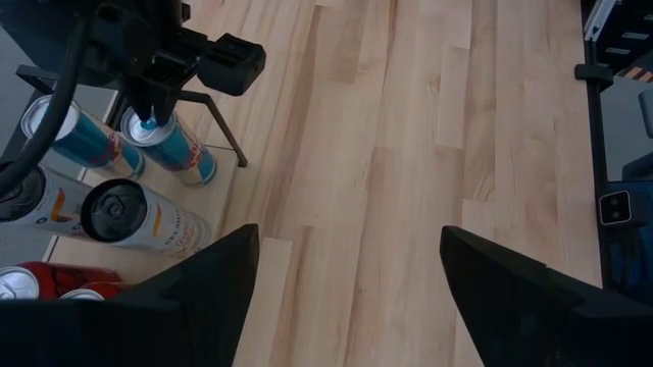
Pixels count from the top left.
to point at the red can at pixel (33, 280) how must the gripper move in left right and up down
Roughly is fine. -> left: 0.26 meters, then down: 0.12 meters
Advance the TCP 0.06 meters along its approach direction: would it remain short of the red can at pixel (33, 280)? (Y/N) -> Y
